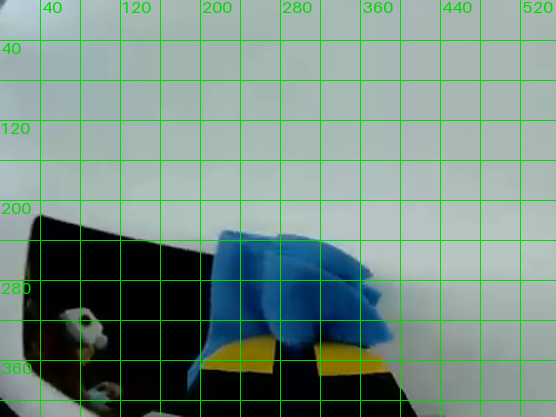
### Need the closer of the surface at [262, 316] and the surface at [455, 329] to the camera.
the surface at [262, 316]

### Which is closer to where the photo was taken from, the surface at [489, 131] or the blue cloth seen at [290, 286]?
the blue cloth seen at [290, 286]

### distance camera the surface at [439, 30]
approximately 201 millimeters

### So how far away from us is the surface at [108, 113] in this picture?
approximately 251 millimeters

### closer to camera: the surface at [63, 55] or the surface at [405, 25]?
the surface at [405, 25]

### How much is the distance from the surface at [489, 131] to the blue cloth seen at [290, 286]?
approximately 177 millimeters

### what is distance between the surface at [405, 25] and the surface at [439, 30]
approximately 28 millimeters

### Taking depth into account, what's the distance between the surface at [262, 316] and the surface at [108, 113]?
approximately 237 millimeters

